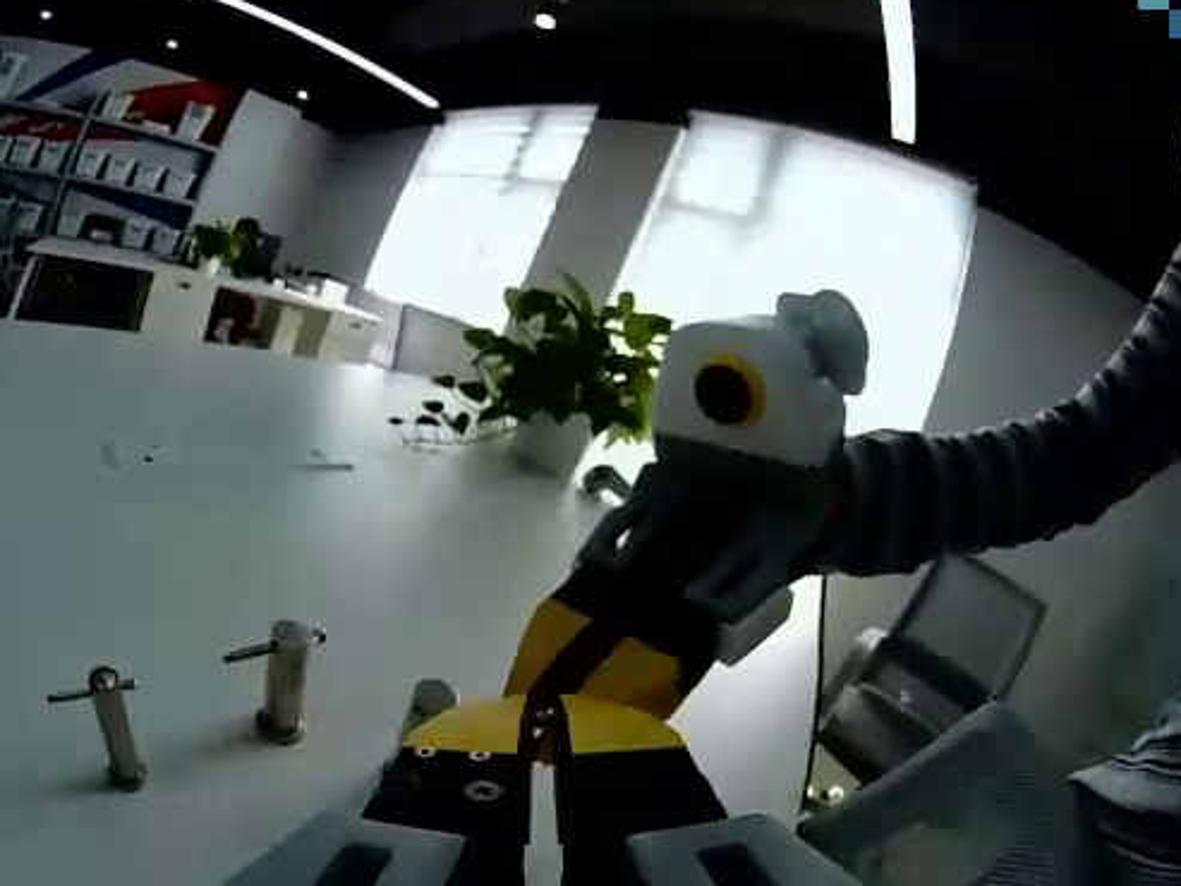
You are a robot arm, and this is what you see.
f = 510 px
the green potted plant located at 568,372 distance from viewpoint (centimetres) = 84.2
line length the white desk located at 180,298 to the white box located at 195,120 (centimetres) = 293.5
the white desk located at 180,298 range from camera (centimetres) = 209.4
